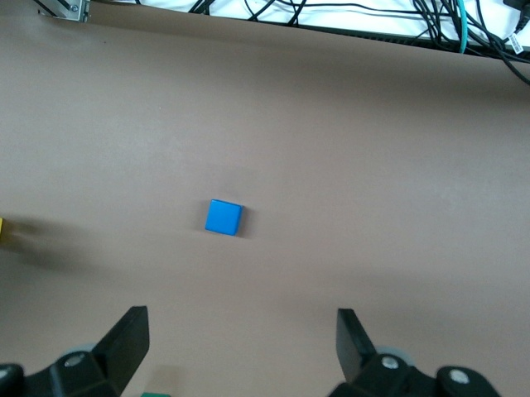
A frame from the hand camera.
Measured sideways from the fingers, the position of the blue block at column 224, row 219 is 0.05 metres left.
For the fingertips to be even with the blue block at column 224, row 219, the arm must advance 0.35 metres.
